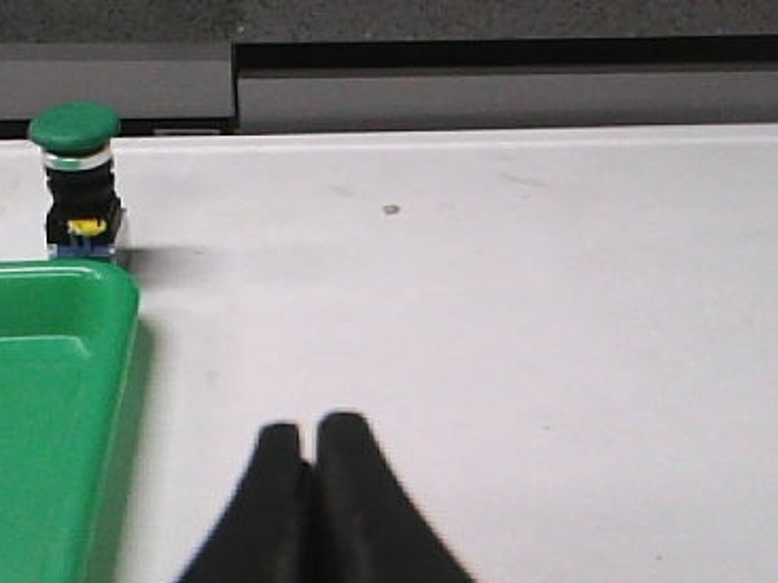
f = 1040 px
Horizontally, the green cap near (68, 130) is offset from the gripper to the left.
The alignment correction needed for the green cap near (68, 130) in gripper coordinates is 10.3 cm left and 4.8 cm down.
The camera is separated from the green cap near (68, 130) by 43.0 cm.
